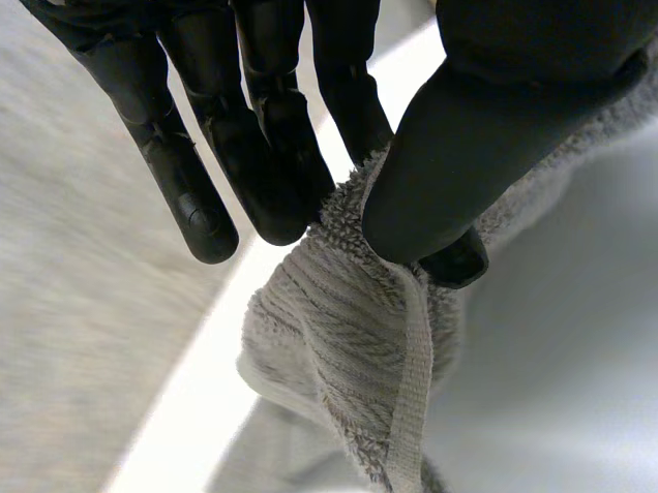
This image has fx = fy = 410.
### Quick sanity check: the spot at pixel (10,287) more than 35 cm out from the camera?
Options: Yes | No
Yes

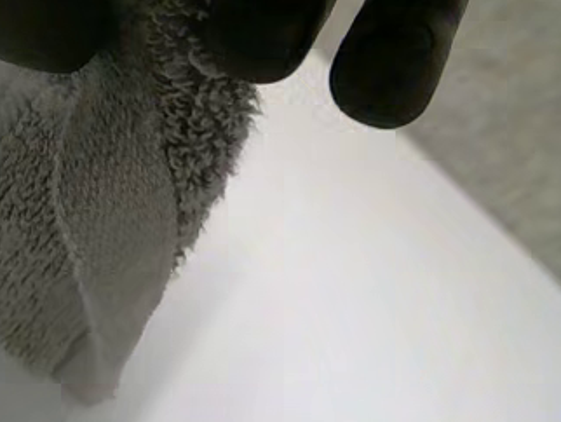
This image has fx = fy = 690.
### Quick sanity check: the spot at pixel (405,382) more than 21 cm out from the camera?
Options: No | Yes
Yes

